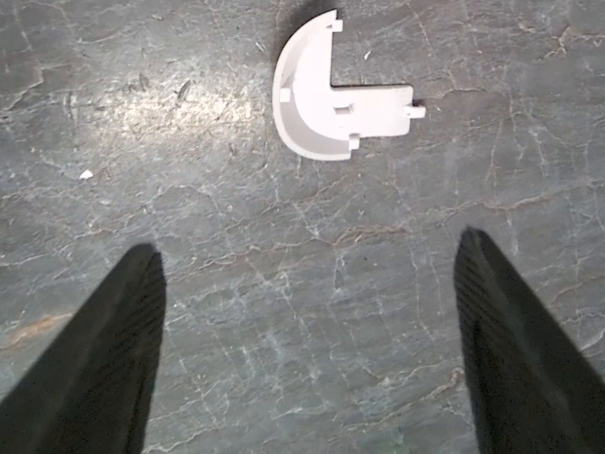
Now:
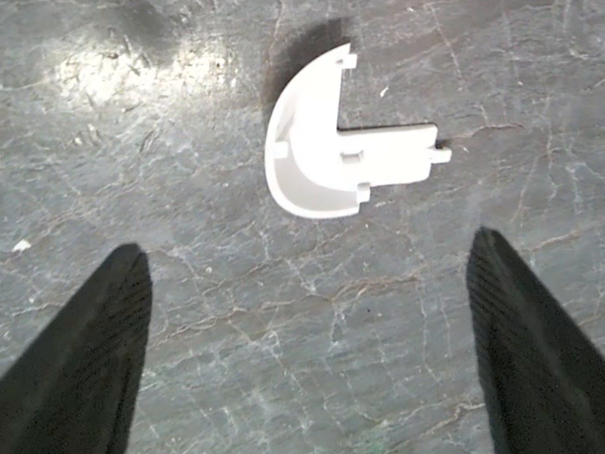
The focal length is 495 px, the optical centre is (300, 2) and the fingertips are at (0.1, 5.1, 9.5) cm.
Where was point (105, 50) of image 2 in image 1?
[155, 14]
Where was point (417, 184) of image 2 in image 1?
[400, 138]
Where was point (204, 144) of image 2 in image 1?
[227, 93]
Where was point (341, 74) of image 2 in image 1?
[331, 38]
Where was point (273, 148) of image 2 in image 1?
[279, 95]
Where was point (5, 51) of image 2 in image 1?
[85, 13]
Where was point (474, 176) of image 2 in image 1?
[448, 134]
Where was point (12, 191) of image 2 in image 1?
[82, 126]
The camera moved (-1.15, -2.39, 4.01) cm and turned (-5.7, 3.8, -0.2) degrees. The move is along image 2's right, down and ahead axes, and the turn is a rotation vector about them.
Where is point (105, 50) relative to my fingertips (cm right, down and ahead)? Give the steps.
Match in image 1: (155, 14)
Lens distortion: small
Without the rotation = (155, 14) rotated by (5.7, -3.8, 0.2) degrees = (118, -36)
Disparity in y = -36 − 50 = -86 px
Pixels from centre = -36 − 2 = -38 px
Depth = (focal length × move down − pixels from centre × move ahead) ÷ disparity = (495 × (-2.39) − (-38) × 4.01) ÷ (-86) = (-1183.05 − (-152.38)) ÷ (-86) = -1030.67 ÷ (-86) = 12.0 cm
Right of the camera = (x − centre x) × depth ÷ focal length = (105 − 300) × 12.0 ÷ 495 = -4.7 cm
Down from the camera = (y − centre y) × depth ÷ focal length = (50 − 2) × 12.0 ÷ 495 = 1.2 cm
From the fingertips = (right, down, depth) − fingertips = (-4.7, 1.2, 12.0) − (0.1, 5.1, 9.5) = (-4.8, -3.9, 2.5) cm
Between the fingers? no
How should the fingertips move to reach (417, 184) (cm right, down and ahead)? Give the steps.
Match in image 1: (400, 138)
Lens distortion: small
Without the rotation = (400, 138) rotated by (5.7, -3.8, 0.2) degrees = (364, 85)
Disparity in y = 85 − 184 = -99 px
Pixels from centre = 85 − 2 = 83 px
Depth = (focal length × move down − pixels from centre × move ahead) ÷ disparity = (495 × (-2.39) − 83 × 4.01) ÷ (-99) = (-1183.05 − 332.83) ÷ (-99) = -1515.88 ÷ (-99) = 15.3 cm
Right of the camera ≈ 3.6 cm
Down from the camera ≈ 5.2 cm
From the fingertips = (right, down, depth) − fingertips = (3.6, 5.2, 15.3) − (0.1, 5.1, 9.5) = (3.5, 0.1, 5.8) cm
Between the fingers? no
